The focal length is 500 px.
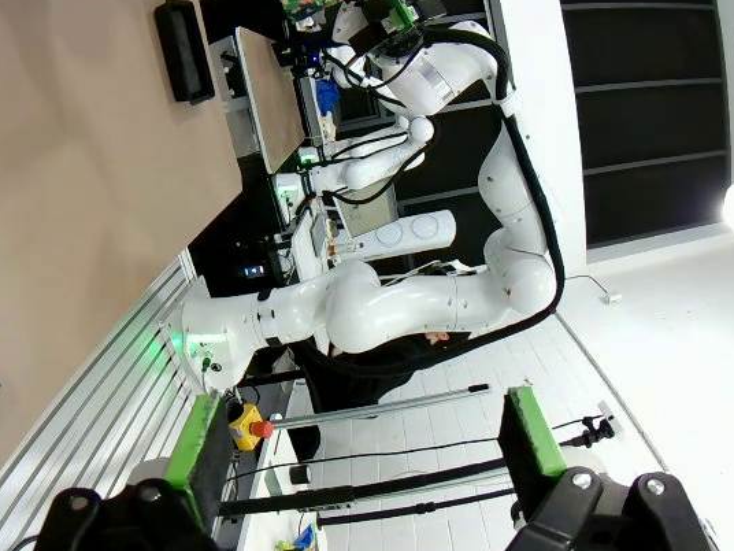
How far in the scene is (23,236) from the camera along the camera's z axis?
0.342 m

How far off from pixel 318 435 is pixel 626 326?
8.914ft

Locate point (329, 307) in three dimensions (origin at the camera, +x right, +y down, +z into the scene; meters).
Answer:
(-0.069, 0.059, 0.906)

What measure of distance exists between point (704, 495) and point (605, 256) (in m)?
3.235

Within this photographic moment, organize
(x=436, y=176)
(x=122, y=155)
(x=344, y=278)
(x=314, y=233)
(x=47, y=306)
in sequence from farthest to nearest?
(x=436, y=176), (x=314, y=233), (x=344, y=278), (x=122, y=155), (x=47, y=306)

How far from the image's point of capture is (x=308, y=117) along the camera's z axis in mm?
3079

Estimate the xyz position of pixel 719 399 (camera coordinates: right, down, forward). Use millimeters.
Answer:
(2483, 891, 2795)

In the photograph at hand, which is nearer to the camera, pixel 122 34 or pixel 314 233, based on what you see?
pixel 122 34

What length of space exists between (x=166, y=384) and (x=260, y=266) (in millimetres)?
1799

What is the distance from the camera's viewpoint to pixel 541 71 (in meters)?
4.232

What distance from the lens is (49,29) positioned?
387 millimetres

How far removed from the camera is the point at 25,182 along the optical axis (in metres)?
0.349

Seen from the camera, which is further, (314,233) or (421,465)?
(421,465)

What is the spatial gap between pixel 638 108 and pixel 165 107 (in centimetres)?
522.5

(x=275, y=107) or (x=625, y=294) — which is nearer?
(x=275, y=107)

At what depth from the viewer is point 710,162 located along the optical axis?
475.7cm

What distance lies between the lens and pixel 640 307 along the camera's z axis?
4.069 m

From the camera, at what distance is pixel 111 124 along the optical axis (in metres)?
0.516

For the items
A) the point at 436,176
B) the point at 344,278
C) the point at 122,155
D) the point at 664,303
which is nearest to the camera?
the point at 122,155

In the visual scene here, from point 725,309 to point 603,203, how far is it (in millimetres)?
1775

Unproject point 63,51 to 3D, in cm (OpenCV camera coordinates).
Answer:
(-32.0, -23.3, 41.4)

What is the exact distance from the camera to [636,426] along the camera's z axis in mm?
2756

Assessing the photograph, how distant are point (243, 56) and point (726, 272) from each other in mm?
4913
